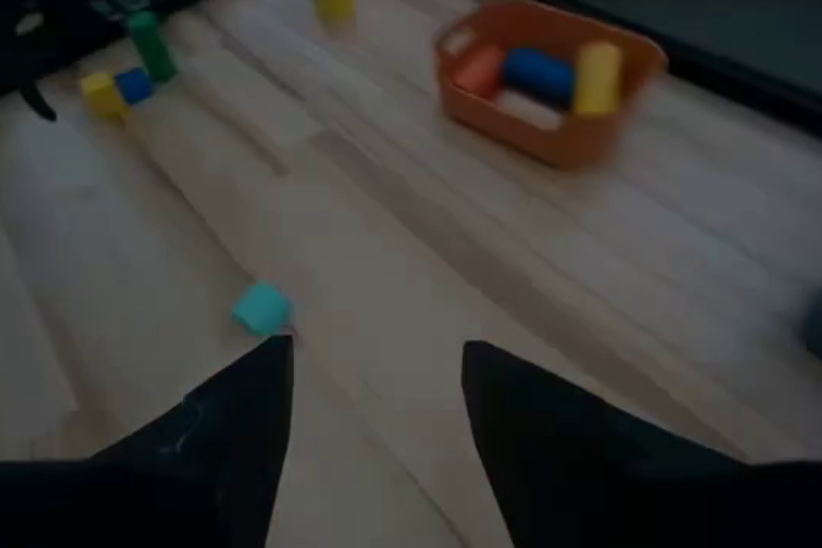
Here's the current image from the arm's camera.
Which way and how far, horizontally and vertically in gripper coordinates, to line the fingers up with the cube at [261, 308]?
6.0 cm to the left and 8.4 cm down

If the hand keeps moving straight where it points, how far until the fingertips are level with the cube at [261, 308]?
roughly 20.8 cm

